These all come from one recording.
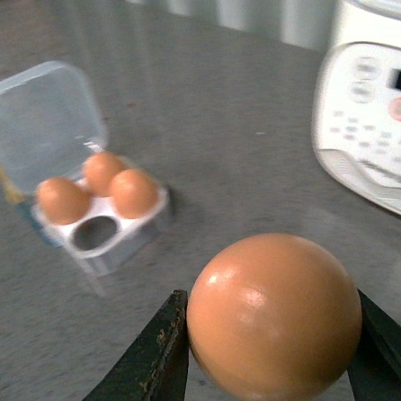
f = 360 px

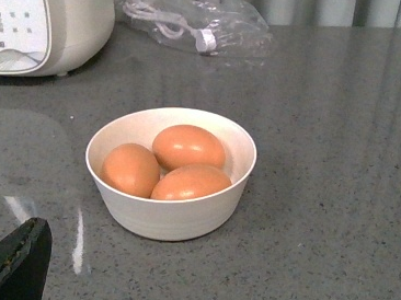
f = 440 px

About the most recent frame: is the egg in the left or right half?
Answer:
left
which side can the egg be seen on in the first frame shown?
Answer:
right
